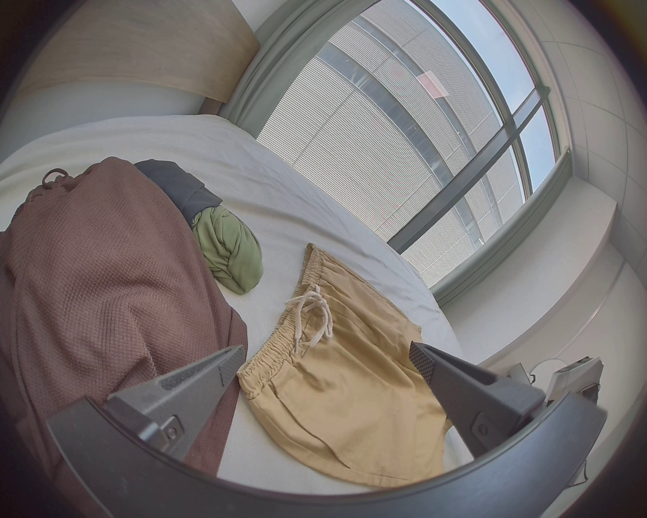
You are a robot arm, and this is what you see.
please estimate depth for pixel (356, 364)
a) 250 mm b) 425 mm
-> a) 250 mm
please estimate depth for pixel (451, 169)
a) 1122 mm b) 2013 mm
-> a) 1122 mm
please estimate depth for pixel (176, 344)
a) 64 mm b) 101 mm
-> b) 101 mm
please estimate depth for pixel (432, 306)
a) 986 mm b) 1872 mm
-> a) 986 mm
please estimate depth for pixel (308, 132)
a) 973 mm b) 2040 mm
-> a) 973 mm
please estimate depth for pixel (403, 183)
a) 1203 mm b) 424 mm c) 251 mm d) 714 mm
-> a) 1203 mm
